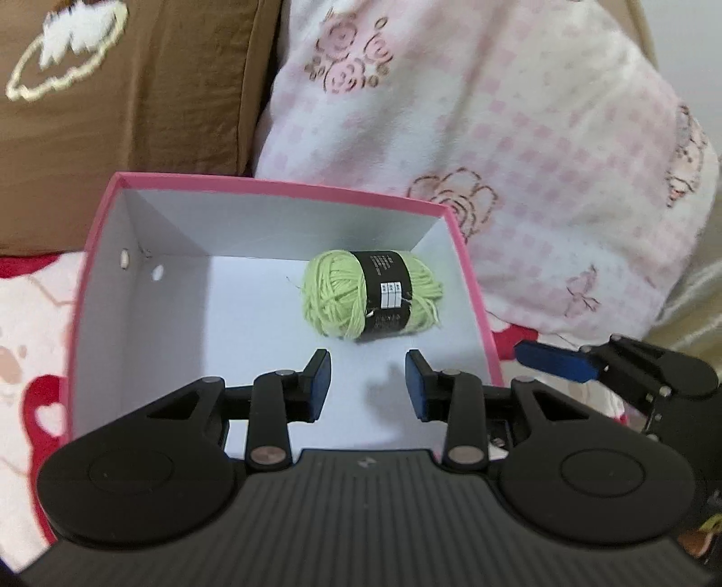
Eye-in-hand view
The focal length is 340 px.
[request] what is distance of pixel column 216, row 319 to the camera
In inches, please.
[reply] 10.9
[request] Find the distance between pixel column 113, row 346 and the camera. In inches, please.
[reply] 7.7
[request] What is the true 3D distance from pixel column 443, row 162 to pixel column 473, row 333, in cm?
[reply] 15.2
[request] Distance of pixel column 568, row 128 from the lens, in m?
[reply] 0.248
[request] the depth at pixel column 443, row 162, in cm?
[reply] 28.4
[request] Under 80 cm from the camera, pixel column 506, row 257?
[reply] yes
